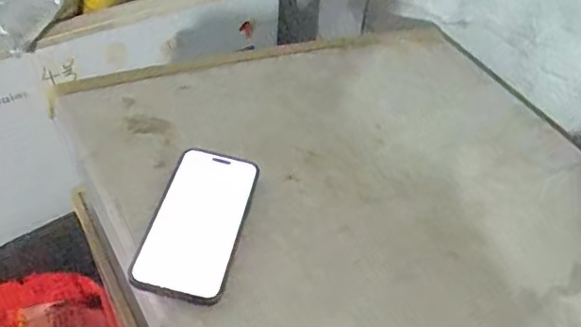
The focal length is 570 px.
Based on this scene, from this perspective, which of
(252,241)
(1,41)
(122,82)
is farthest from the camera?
(1,41)

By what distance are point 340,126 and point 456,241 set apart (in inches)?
7.50

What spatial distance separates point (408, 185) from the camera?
2.019ft

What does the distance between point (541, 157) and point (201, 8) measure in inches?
25.68

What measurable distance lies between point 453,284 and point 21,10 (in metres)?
0.841

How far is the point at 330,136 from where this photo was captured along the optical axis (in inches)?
25.71

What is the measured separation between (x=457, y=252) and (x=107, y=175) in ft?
1.169

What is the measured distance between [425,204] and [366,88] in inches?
7.94

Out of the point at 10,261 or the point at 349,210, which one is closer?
the point at 349,210

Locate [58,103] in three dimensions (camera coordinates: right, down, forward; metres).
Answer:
(-0.251, -0.065, 0.616)

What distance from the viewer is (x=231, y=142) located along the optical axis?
0.589 m

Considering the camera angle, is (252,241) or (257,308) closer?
(257,308)

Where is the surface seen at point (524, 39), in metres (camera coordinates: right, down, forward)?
(0.361, -0.191, 0.879)

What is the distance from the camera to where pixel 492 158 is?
2.234ft

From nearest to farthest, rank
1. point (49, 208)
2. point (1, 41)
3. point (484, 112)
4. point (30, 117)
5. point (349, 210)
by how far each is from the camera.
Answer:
1. point (349, 210)
2. point (484, 112)
3. point (1, 41)
4. point (30, 117)
5. point (49, 208)

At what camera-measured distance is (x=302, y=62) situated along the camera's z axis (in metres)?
0.749

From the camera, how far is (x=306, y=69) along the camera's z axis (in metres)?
0.741

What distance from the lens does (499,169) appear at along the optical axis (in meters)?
0.667

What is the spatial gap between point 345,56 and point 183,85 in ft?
0.822

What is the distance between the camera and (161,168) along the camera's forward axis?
22.70 inches

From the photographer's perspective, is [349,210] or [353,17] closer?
[349,210]

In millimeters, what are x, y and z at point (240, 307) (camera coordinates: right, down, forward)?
(-40, 117, 464)

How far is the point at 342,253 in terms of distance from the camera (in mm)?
532
